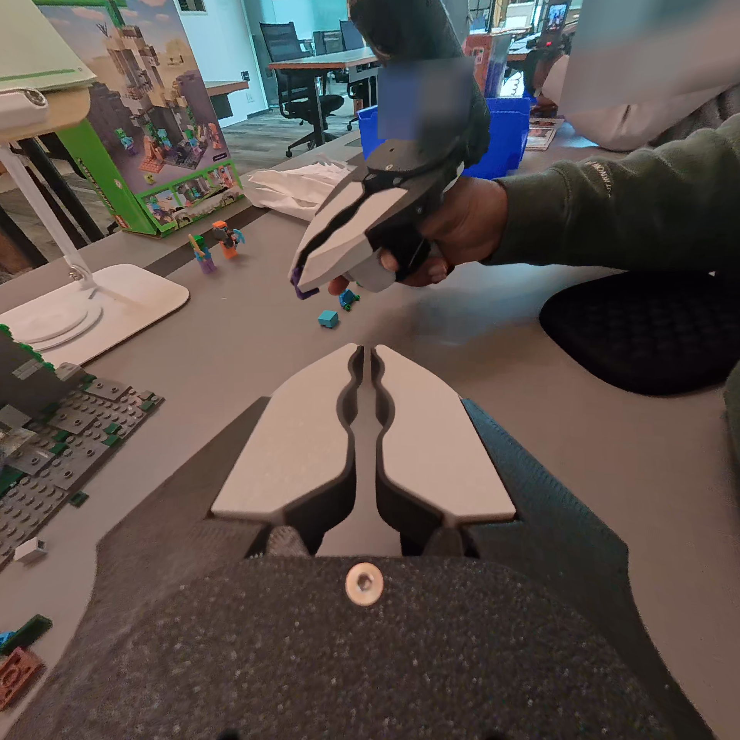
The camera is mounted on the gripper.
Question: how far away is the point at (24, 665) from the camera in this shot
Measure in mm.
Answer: 143 millimetres

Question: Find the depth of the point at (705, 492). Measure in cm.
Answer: 18.2 centimetres

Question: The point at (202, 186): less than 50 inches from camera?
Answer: yes

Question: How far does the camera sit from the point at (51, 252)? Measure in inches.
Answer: 79.0 inches

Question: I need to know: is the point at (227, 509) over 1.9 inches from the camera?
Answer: yes

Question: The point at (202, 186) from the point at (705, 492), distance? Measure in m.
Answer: 0.674 metres

